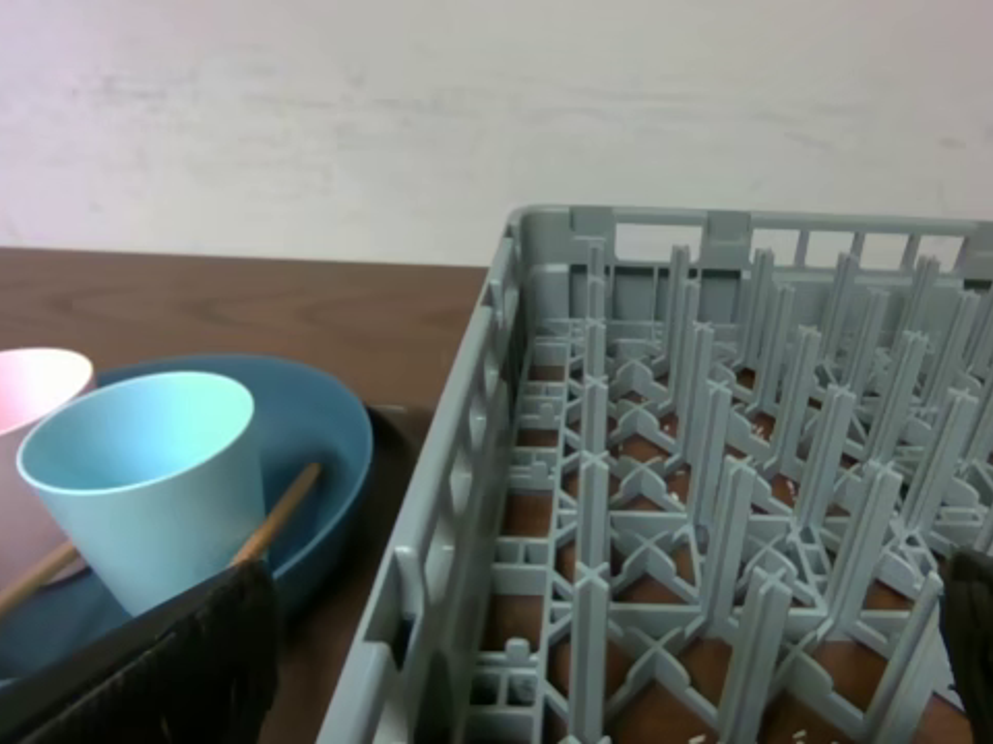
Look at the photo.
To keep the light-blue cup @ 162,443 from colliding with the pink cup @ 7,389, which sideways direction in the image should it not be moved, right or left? left
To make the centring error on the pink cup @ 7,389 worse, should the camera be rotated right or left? right
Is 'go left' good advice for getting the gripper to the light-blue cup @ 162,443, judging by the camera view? yes
